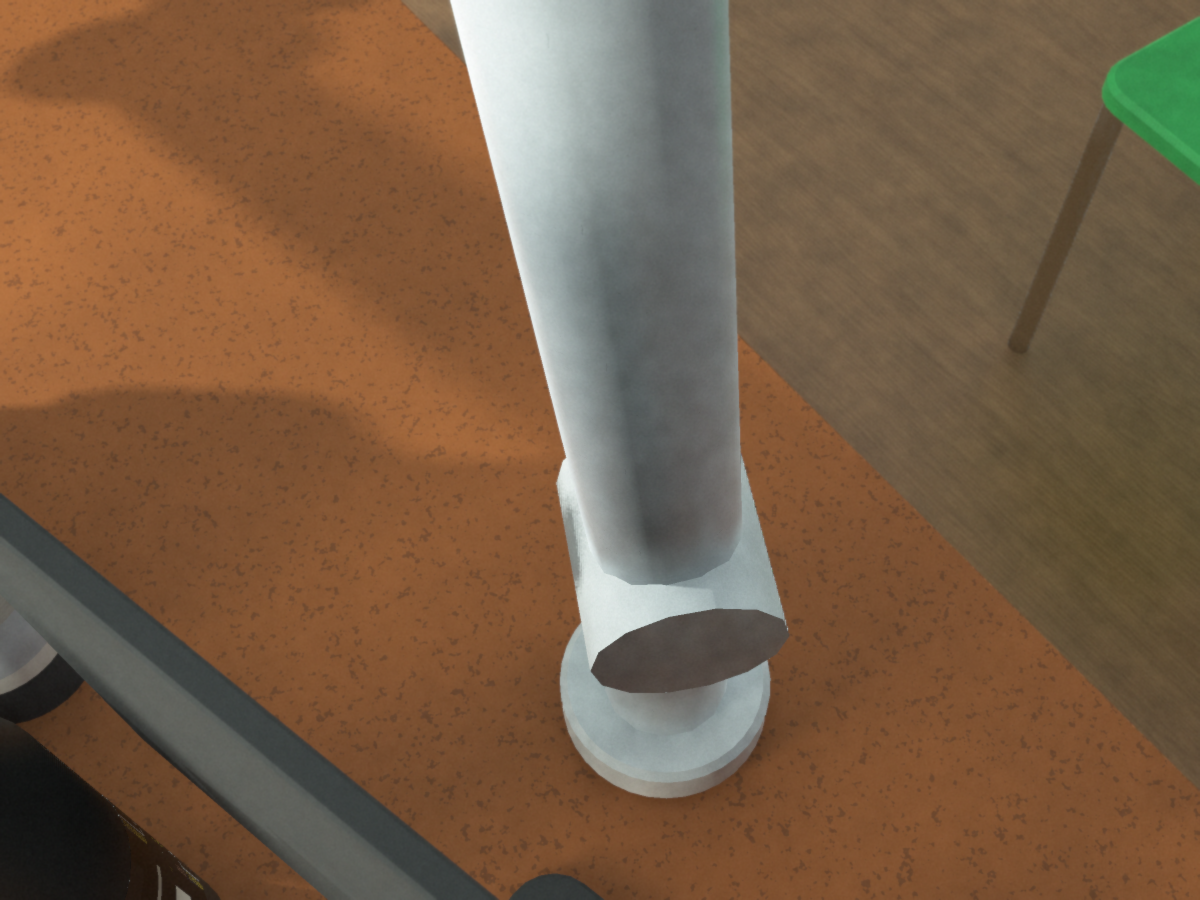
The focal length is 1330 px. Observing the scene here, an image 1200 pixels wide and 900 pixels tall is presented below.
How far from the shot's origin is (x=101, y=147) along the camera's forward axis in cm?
95.7

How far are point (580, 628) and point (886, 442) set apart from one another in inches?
40.97

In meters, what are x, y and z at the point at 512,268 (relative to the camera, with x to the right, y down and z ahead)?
(-0.058, -0.121, 0.889)

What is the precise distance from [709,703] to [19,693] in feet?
1.20

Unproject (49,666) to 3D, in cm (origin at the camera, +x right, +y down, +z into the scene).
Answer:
(-29.4, 11.5, 71.1)

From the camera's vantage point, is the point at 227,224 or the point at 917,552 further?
the point at 227,224

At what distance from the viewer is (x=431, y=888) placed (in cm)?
24.3

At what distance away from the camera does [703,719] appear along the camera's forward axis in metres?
0.68

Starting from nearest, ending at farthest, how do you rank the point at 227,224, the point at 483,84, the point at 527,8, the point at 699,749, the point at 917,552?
1. the point at 527,8
2. the point at 483,84
3. the point at 699,749
4. the point at 917,552
5. the point at 227,224

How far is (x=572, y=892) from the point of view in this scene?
0.67 meters

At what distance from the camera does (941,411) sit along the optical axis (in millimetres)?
1705

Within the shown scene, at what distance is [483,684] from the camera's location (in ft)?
2.42

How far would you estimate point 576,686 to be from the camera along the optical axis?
69.9cm

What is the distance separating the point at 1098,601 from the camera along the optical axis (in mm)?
1563

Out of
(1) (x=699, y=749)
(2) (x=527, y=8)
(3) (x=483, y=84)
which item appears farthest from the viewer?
(1) (x=699, y=749)

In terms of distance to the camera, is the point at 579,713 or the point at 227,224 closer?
the point at 579,713

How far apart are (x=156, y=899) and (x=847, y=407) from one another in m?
1.28

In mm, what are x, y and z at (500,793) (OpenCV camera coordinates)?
(-53, 182, 706)

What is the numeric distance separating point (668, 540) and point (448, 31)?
1762mm

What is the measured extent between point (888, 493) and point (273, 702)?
14.73 inches

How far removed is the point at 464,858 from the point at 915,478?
42.73 inches

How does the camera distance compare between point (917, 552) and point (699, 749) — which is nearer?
point (699, 749)

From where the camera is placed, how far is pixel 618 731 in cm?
68.6
